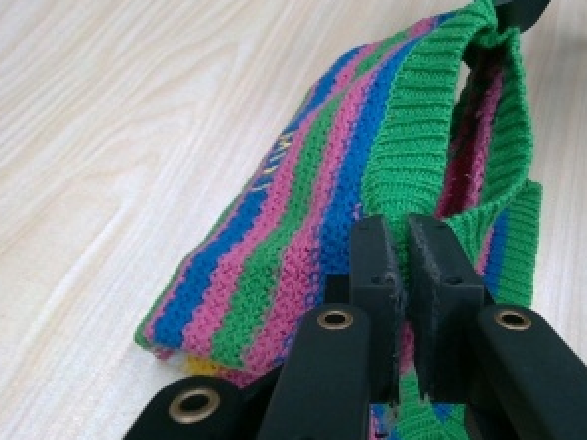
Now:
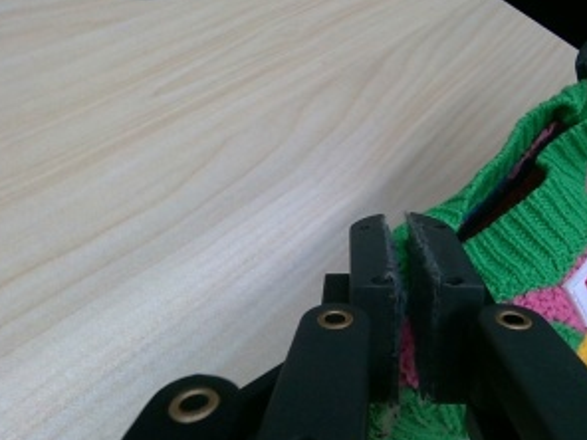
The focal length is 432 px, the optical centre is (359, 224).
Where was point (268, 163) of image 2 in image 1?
out of view
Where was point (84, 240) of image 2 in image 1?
out of view
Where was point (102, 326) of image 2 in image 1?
out of view
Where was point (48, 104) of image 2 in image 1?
out of view
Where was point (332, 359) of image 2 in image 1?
on the gripper
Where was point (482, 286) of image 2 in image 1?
on the gripper
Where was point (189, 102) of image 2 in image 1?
out of view
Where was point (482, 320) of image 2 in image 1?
on the gripper
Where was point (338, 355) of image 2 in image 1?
on the gripper
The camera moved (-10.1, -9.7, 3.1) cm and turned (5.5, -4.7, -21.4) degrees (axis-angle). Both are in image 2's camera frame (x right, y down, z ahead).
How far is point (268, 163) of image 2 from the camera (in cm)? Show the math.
Match in image 1: out of view, so can't triangulate
Depth by eye: about 22.6 cm
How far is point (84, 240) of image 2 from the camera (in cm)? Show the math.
Match in image 1: out of view, so can't triangulate
Depth by eye: about 18.0 cm
